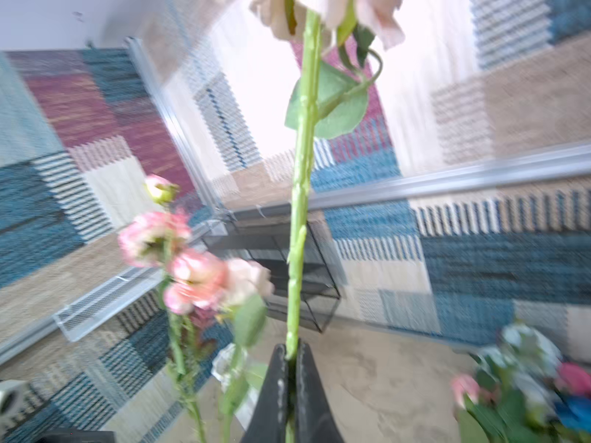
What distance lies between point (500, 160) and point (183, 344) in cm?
47.9

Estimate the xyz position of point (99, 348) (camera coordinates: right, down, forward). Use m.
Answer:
(-0.506, 0.307, 0.635)

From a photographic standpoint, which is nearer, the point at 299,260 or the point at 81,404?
the point at 299,260

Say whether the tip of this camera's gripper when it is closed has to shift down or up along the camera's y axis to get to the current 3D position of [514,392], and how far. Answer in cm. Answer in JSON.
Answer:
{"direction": "down", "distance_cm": 20.0}

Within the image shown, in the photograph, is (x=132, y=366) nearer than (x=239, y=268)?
No

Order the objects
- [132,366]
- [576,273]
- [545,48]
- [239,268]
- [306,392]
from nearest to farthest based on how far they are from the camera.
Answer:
[306,392] → [239,268] → [545,48] → [576,273] → [132,366]

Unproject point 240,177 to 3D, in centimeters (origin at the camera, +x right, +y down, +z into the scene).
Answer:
(-16.9, -12.6, 75.5)

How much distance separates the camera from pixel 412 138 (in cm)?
45.0

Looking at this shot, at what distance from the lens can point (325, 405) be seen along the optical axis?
0.217ft

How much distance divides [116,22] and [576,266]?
1.096 meters

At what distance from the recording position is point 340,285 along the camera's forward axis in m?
0.743

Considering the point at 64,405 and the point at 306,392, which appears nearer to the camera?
the point at 306,392

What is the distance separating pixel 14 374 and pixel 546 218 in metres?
1.058

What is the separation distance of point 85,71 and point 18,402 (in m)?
0.725

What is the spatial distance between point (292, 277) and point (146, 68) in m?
0.916

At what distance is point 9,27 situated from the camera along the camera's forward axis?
0.511 metres

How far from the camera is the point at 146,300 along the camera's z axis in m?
0.722

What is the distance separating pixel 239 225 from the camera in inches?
32.65

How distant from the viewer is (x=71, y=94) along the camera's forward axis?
0.622 m

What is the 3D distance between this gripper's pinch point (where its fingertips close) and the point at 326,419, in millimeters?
35

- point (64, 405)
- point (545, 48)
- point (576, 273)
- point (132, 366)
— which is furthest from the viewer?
point (132, 366)

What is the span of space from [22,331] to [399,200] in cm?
84.6

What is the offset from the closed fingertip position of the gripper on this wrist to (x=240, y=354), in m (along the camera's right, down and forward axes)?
(-0.058, 0.088, 0.179)

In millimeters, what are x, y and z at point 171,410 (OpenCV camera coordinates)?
(-374, 531, 746)

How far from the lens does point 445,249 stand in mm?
521

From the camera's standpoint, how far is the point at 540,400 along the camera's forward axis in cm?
38.5

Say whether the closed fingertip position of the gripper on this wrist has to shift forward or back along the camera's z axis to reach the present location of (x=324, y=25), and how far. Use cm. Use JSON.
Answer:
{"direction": "back", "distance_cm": 2.5}
